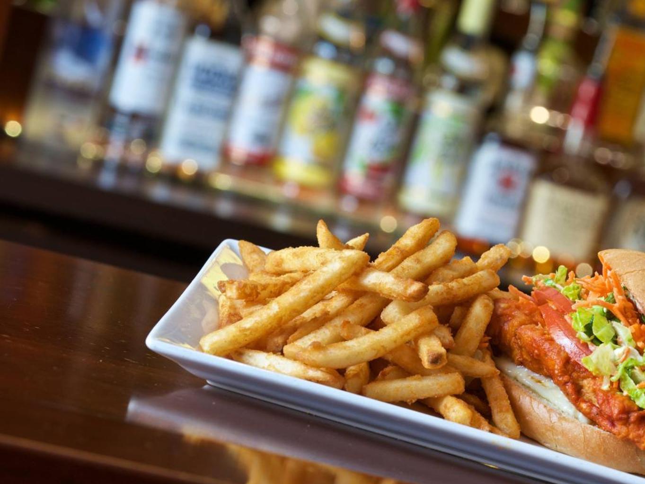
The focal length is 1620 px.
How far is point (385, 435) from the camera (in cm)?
79.0
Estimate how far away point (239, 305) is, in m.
0.839
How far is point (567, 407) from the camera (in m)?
0.861
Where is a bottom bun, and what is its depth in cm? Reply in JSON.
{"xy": [594, 439], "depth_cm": 84.3}
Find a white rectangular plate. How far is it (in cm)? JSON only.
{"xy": [524, 458], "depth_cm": 77.8}
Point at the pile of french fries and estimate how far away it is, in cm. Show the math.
Location: (374, 321)
Opposite edges: (217, 287), (487, 344)
Size in pixels = sqrt((487 - 217)^2 + (344 - 287)^2) = 276 px
Real size: about 14.2 cm
Depth = focal length * real size / size in pixels = 1620 * 14.2 / 276 = 83.3 cm
